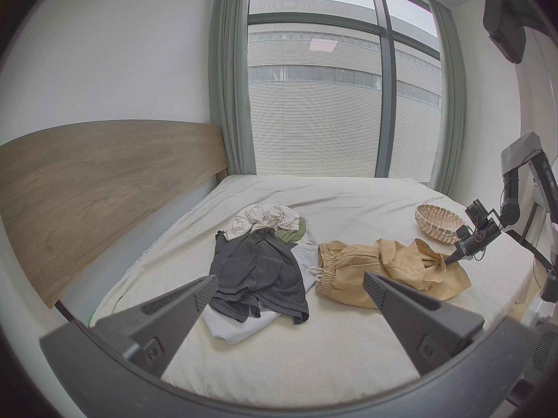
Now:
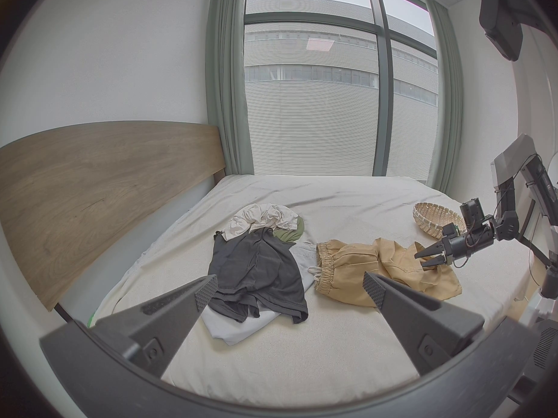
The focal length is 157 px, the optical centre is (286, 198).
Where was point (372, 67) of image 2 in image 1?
[374, 68]
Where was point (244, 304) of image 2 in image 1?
[245, 305]
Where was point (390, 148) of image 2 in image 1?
[392, 150]
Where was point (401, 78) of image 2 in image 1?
[404, 79]
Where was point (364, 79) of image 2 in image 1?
[367, 80]
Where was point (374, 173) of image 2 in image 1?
[376, 174]
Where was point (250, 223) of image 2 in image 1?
[252, 223]
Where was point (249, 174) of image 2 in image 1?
[251, 174]
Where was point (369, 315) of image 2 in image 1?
[370, 316]
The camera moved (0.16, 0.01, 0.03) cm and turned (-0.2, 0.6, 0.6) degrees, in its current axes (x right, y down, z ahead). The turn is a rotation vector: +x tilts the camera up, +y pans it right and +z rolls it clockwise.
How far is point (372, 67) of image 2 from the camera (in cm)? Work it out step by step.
Same point in image 1: (374, 68)
Lens distortion: too large to triangulate
Depth by eye ≈ 118.8 cm
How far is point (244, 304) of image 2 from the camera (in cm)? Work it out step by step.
Same point in image 1: (245, 305)
Lens distortion: too large to triangulate
Depth by eye ≈ 28.7 cm
